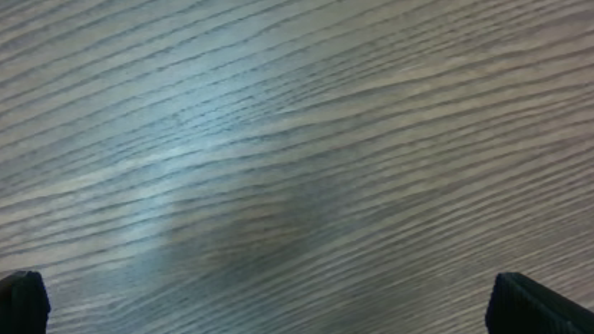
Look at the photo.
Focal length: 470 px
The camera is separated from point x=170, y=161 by 261 mm.
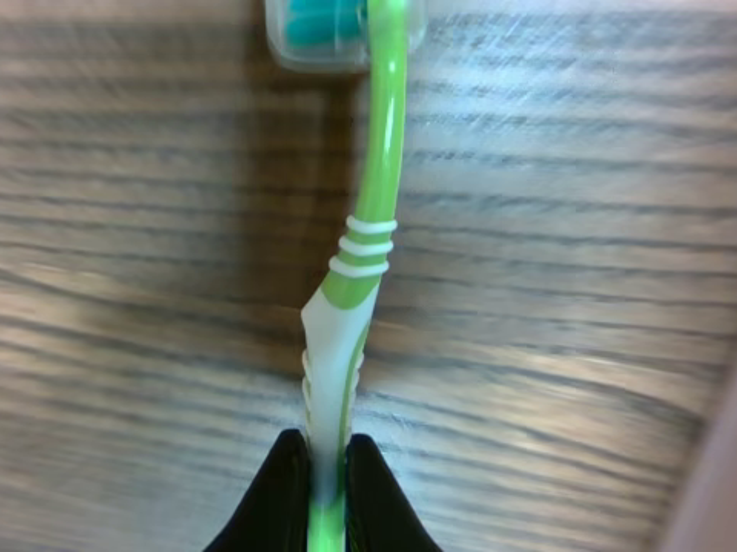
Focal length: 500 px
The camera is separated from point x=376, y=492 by 69 mm.
